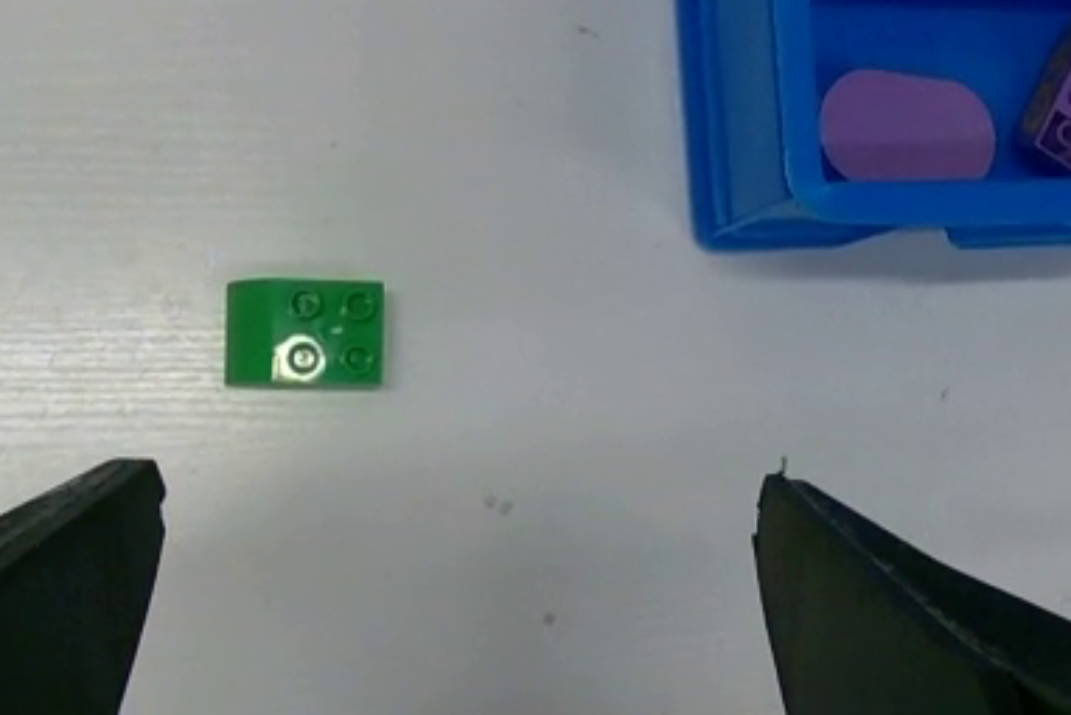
<question>Does the green lego at [307, 335] need moving right or left to be centred horizontally in the frame?</question>
<answer>right</answer>
<question>Is the green lego at [307, 335] narrow enough for a parallel gripper with a 42 millimeters stroke?</question>
<answer>yes</answer>
